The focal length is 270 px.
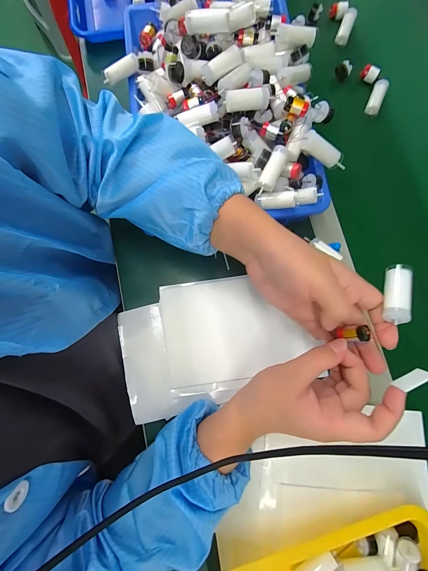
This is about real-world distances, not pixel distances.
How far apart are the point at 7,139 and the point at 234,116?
9.29 inches

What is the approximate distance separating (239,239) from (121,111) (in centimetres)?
19.3

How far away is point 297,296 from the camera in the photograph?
23.9 centimetres

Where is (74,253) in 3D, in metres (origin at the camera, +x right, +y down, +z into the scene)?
(-0.151, -0.034, 0.292)

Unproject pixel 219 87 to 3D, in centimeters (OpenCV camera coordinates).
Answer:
(0.7, -23.8, 32.3)

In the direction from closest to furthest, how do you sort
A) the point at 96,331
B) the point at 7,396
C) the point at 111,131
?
the point at 7,396
the point at 111,131
the point at 96,331

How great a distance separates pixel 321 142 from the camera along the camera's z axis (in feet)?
1.012

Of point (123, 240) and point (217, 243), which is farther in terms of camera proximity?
point (123, 240)

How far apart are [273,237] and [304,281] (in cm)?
4.9

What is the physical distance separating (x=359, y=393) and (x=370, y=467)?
155 mm

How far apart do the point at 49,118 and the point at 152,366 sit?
29.2cm

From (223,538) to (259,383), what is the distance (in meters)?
0.202

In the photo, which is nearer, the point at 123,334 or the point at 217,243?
the point at 217,243

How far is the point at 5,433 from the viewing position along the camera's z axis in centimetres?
20.2

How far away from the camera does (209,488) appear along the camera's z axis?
10.19 inches

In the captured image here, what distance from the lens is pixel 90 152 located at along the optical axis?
266 millimetres

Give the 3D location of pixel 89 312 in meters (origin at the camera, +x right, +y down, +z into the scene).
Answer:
(-0.137, 0.030, 0.296)

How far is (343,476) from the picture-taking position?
323mm

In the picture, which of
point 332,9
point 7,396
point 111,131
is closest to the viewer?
point 7,396

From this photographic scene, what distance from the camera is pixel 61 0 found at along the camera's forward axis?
3.248 ft

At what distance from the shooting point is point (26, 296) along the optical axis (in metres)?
0.208

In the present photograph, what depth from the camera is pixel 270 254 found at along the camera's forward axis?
0.244 metres

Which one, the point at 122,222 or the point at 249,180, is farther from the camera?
the point at 122,222
